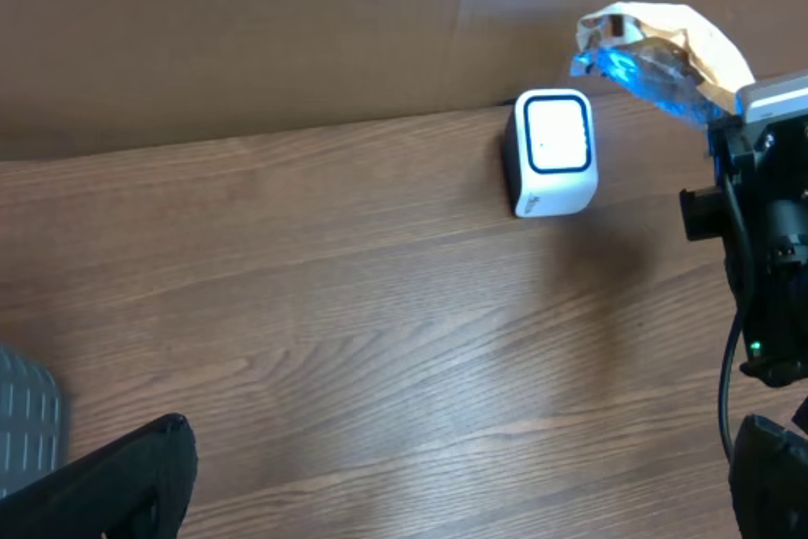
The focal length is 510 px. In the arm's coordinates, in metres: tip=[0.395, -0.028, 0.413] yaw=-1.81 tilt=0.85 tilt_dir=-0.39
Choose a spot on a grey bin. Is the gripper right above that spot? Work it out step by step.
Grey bin: at (10, 433)
Going straight down, the gripper lands at: (381, 462)
Gap right in the picture ≈ -0.266 m
Gap up in the picture ≈ 0.014 m
Picture right, in the arm's axes = (cos(yaw), sin(yaw)) = (cos(-1.81), sin(-1.81)) = (-0.237, -0.972)
Picture up, in the arm's axes = (-sin(yaw), cos(yaw)) = (0.972, -0.237)
Move = gap right × picture right + gap up × picture up = -0.266 × (-0.237, -0.972) + 0.014 × (0.972, -0.237) = (0.077, 0.255) m
Target = tip + move = (0.395, -0.028) + (0.077, 0.255) = (0.472, 0.227) m
Length of the move = √(0.077² + 0.255²) = 0.266 m
Lined up (within 0.02 m)? 0.266 ≥ 0.02, so no
